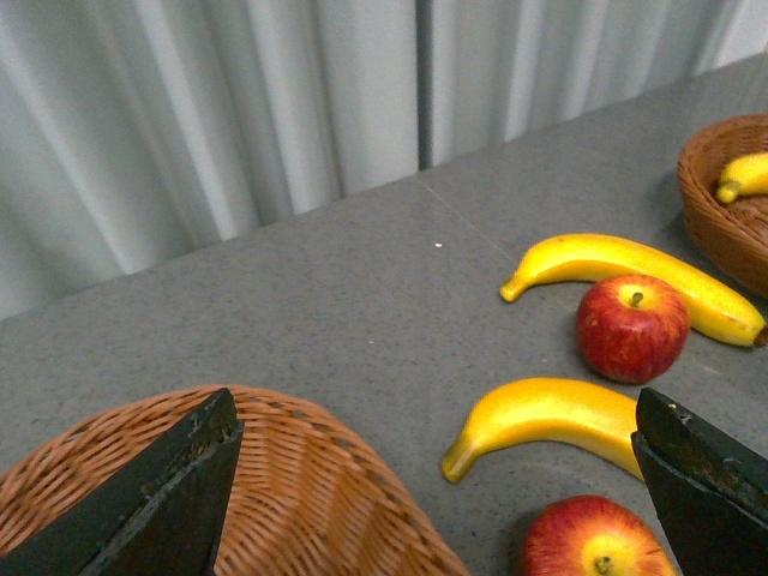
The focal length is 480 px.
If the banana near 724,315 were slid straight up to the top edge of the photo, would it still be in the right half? Yes
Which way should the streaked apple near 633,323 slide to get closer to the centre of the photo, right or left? Left
